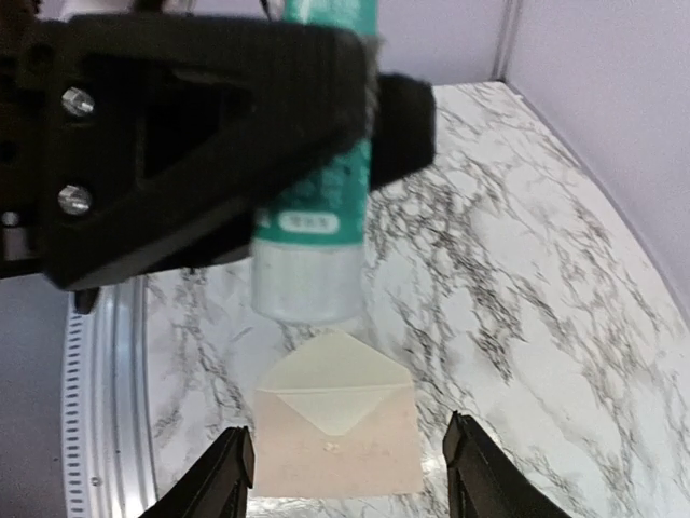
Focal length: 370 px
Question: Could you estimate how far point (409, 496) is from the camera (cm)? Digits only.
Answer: 29.5

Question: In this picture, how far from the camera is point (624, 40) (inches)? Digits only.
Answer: 15.1

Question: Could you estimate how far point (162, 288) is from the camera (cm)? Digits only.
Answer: 43.6

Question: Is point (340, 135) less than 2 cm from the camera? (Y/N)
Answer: N.

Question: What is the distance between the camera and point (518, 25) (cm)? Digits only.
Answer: 61.5

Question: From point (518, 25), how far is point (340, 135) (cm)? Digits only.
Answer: 83.4

